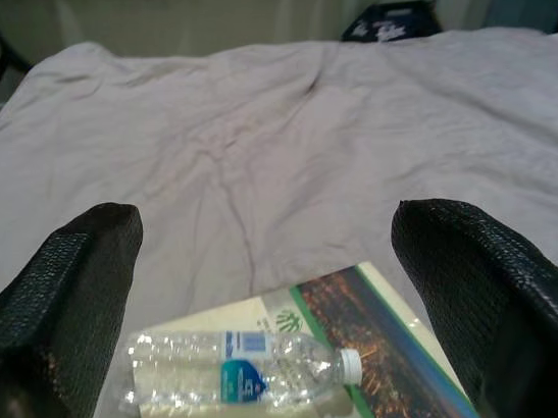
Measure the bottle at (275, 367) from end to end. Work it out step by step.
True size ≈ 20.6 cm
Opposite edges: (127, 371), (360, 365)
Apparent size = √((360 − 127)² + (371 − 365)²) = 233 px
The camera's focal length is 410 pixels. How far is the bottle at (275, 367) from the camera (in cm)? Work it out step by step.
Depth = focal length × true size / apparent size = 410 × 20.6 / 233 = 36.2 cm
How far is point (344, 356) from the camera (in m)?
0.344
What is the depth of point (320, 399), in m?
0.350
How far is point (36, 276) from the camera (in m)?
0.065
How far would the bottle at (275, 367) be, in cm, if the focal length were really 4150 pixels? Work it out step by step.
Depth = focal length × true size / apparent size = 4150 × 20.6 / 233 = 366.9 cm
